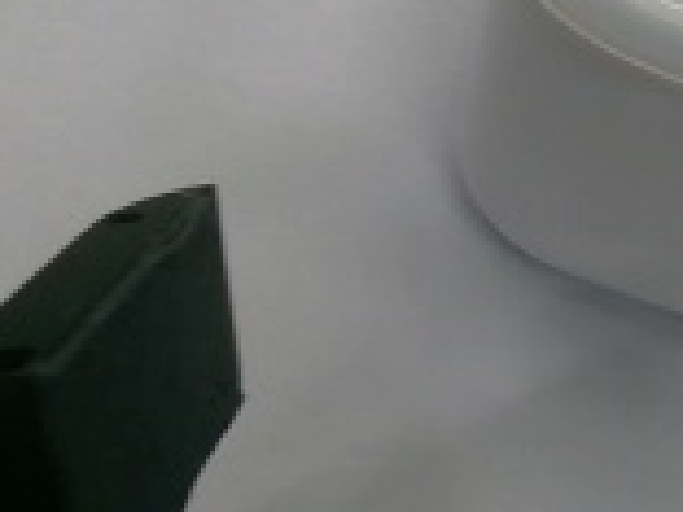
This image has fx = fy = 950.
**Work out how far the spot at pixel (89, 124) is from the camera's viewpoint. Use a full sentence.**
The spot at pixel (89, 124) sits 0.172 m from the camera.

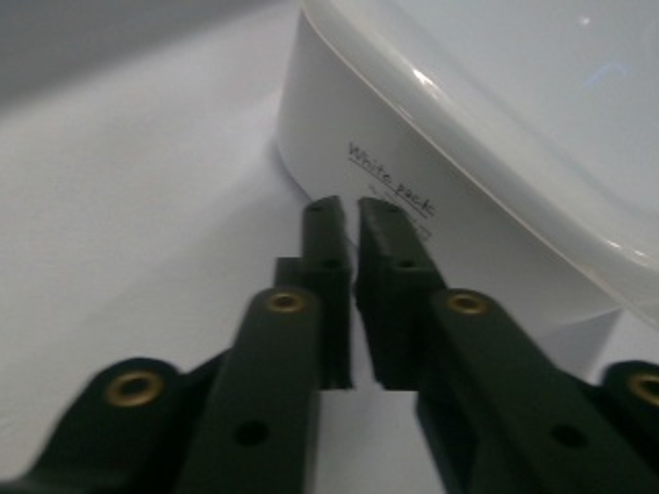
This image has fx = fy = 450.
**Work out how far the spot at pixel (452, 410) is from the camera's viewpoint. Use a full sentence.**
The spot at pixel (452, 410) sits 0.066 m from the camera.

